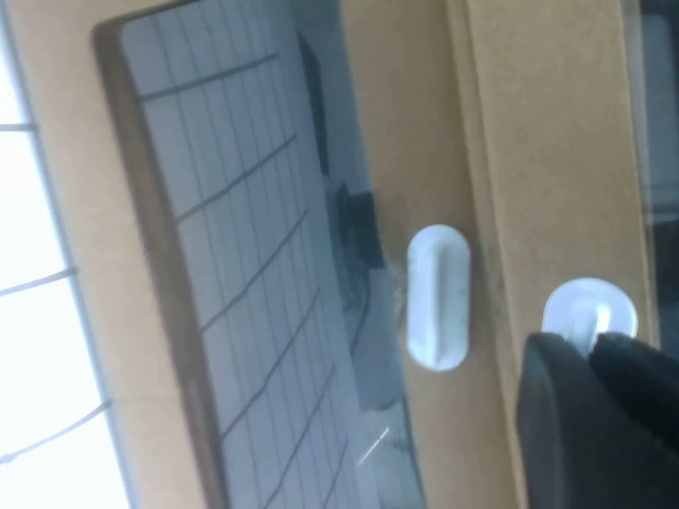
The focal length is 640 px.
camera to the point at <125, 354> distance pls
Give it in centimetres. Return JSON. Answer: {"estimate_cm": 21.0}
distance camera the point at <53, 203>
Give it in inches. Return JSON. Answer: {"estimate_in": 8.4}
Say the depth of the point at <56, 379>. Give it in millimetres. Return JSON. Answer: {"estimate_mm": 210}
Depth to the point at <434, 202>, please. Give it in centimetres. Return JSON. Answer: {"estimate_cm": 16.5}
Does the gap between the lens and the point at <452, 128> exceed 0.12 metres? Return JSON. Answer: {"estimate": true}
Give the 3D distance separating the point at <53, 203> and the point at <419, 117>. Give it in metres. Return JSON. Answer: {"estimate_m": 0.127}
